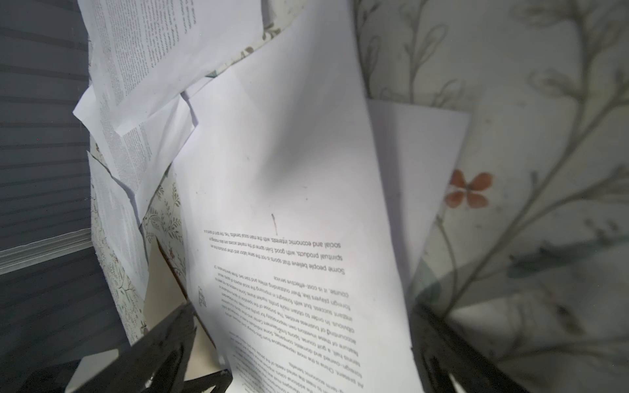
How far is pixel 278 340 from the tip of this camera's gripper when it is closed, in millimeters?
88

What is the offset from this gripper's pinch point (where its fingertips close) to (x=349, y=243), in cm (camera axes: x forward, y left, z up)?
(1.3, -2.3, 2.7)

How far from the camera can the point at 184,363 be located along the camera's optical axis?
0.278 ft

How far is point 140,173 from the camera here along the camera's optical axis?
0.921ft

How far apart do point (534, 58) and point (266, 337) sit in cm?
20.1

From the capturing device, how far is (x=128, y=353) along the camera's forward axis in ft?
0.215

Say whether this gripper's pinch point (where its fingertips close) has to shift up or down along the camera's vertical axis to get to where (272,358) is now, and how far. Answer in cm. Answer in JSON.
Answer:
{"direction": "down", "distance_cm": 7.2}

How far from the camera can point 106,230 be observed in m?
0.512

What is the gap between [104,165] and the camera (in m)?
0.398

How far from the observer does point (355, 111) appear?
9.2cm

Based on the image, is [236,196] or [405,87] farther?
[236,196]

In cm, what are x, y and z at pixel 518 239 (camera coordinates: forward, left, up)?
(6.8, -6.7, -1.4)

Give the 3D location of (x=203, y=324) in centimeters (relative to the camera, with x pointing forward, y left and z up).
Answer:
(25.3, 11.5, -14.2)

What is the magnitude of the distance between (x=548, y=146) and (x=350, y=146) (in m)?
0.060

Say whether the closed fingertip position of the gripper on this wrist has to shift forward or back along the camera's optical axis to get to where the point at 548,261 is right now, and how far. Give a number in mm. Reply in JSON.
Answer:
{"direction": "back", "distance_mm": 29}

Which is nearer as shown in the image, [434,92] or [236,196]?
[434,92]

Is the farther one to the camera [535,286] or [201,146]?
[201,146]

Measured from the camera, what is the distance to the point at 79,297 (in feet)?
2.240

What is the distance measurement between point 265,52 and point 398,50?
6.9 centimetres

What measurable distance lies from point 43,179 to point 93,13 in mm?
455

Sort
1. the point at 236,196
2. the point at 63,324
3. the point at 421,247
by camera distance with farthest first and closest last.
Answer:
the point at 63,324
the point at 236,196
the point at 421,247

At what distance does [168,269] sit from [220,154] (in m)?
0.207

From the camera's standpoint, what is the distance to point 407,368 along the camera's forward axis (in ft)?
0.333

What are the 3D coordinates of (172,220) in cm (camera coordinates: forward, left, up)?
(24.7, 14.6, -3.0)

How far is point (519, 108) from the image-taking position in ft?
0.205

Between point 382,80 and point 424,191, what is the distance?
0.138 feet

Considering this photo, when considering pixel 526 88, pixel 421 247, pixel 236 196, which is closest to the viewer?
pixel 526 88
